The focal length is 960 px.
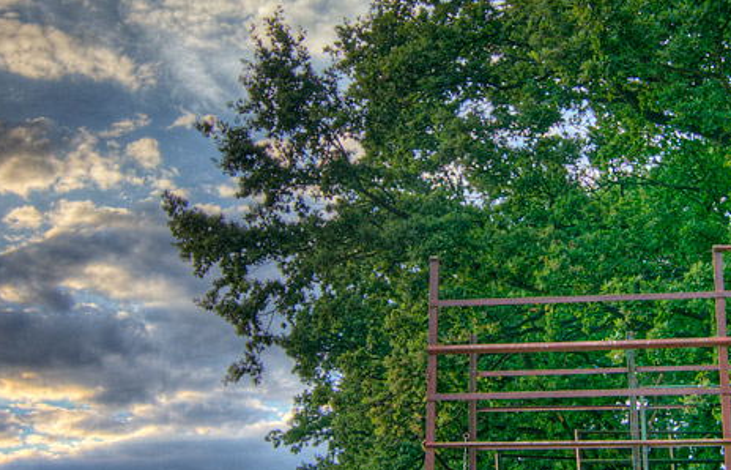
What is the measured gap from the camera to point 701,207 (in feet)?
52.9

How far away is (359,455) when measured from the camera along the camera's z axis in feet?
62.0

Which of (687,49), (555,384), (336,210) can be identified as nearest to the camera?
(687,49)

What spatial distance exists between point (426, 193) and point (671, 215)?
15.3 feet

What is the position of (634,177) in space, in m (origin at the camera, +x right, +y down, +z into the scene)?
(4.81, -1.03, 16.92)

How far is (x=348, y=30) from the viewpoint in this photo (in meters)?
21.6

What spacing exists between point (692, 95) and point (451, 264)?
492 centimetres

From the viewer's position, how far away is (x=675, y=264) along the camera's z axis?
1600 centimetres

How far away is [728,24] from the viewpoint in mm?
13999

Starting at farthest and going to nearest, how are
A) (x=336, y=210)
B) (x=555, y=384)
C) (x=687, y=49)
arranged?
(x=336, y=210), (x=555, y=384), (x=687, y=49)

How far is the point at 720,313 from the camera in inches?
378

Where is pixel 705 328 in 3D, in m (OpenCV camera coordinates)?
(5.65, 1.56, 15.51)

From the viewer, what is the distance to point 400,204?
1827 centimetres

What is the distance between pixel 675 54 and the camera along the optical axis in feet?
46.2

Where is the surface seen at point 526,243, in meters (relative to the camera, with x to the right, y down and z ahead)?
(2.79, 0.15, 16.39)

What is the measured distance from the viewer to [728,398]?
31.0 feet

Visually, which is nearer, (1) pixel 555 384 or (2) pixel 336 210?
(1) pixel 555 384

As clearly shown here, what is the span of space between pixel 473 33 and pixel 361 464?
28.5 ft

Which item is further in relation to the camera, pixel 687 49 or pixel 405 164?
pixel 405 164

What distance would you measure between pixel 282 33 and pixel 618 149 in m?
7.66

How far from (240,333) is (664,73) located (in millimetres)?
10168

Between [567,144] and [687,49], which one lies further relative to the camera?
[567,144]

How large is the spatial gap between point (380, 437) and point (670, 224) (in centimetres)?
646
